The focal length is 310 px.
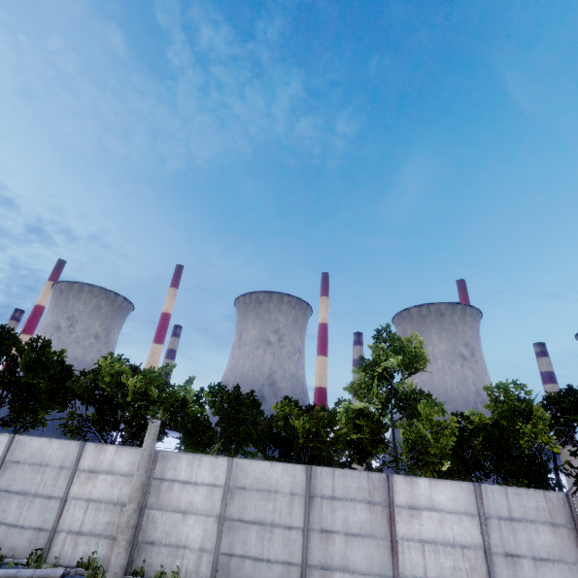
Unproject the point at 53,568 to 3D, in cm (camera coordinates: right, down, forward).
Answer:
(-712, 855, 915)

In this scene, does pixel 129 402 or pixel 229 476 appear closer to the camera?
pixel 229 476

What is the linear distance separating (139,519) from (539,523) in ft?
44.0

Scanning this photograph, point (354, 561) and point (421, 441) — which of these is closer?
point (354, 561)

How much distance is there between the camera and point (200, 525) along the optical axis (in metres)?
10.5

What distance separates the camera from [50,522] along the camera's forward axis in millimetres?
10753

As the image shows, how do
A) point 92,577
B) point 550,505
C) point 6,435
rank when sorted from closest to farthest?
point 92,577
point 550,505
point 6,435

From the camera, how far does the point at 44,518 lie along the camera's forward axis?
426 inches

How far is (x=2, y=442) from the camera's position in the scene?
39.5ft

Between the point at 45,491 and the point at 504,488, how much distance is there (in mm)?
16405

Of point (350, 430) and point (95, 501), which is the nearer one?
point (95, 501)

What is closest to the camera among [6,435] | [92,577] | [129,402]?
[92,577]

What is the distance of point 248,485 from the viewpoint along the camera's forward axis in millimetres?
10968

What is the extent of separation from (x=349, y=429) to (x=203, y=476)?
666cm

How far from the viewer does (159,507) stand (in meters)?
10.8

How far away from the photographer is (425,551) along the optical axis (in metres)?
9.91

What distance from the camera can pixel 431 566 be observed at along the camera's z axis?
9.71m

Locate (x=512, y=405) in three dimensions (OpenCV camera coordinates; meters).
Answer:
(12.16, 6.49, 16.92)

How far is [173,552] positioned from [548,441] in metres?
18.7

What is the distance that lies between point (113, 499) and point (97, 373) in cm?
881

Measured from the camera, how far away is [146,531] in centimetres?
1047

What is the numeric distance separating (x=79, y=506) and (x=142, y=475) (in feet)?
10.0

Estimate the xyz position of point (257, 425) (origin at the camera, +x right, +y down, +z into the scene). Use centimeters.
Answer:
(-161, 721, 1589)
